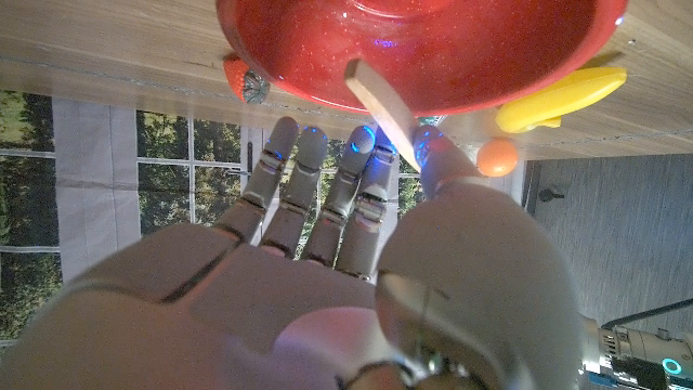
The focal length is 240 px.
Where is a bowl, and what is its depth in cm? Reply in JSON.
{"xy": [434, 49], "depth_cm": 17.3}
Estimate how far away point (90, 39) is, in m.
0.25
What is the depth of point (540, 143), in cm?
51.4
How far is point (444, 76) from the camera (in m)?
0.18
